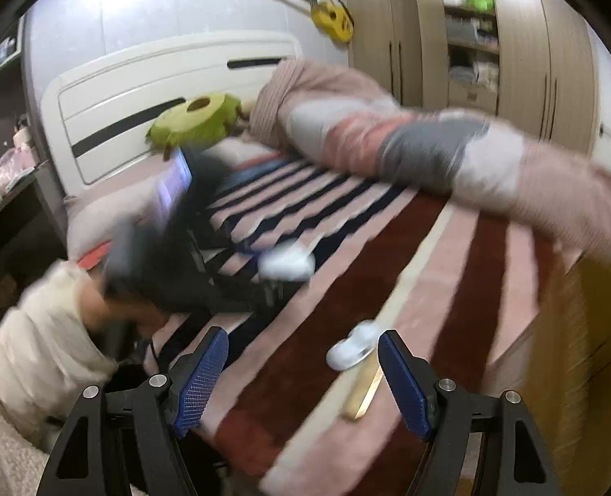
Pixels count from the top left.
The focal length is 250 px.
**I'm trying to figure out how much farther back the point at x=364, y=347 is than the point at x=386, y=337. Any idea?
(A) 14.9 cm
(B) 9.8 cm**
(A)

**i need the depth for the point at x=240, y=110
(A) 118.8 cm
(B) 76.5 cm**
(B)

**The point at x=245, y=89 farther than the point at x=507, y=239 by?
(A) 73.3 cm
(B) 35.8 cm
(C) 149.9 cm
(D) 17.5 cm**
(A)

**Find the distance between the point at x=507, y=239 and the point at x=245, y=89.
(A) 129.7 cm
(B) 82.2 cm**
(A)

